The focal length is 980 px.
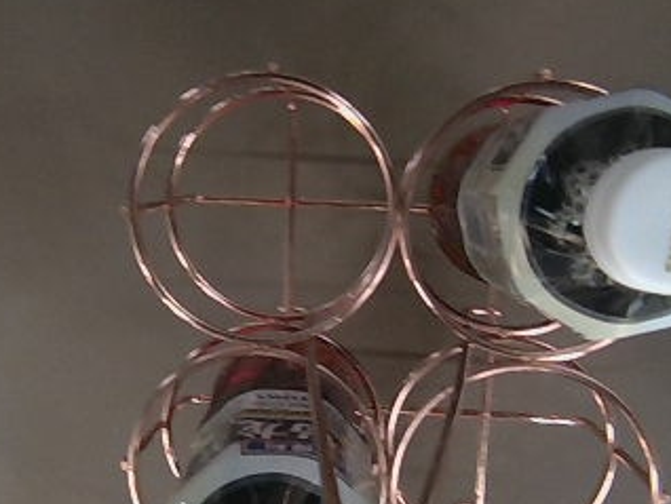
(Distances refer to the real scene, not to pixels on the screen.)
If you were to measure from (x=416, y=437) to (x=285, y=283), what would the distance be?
9.7 cm

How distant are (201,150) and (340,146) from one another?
0.213 ft

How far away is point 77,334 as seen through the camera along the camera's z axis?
47.2 cm

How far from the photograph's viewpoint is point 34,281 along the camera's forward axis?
0.472m

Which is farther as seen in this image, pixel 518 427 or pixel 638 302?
pixel 518 427

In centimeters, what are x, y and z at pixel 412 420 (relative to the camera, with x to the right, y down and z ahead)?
(3.7, 8.0, 46.2)

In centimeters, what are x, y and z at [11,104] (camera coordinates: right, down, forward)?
(-15.3, -7.0, 46.6)

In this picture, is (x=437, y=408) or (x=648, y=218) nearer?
(x=648, y=218)

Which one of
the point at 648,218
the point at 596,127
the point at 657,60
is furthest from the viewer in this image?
the point at 657,60

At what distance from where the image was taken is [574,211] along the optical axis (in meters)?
0.239

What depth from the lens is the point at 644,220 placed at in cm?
22.1

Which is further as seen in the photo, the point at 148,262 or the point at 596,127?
the point at 148,262

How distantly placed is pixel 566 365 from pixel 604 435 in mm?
38

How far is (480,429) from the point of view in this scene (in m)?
0.465

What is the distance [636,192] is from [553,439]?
0.866 ft

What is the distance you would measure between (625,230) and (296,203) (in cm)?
25.4

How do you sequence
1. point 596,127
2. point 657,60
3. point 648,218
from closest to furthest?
point 648,218 → point 596,127 → point 657,60

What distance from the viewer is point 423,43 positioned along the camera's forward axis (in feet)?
1.484

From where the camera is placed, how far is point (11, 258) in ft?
1.546

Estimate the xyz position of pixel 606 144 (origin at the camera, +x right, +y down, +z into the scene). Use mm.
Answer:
(64, -25, 241)

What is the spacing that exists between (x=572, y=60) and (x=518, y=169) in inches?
8.13

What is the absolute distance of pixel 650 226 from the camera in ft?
0.725

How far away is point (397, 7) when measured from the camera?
0.452 meters
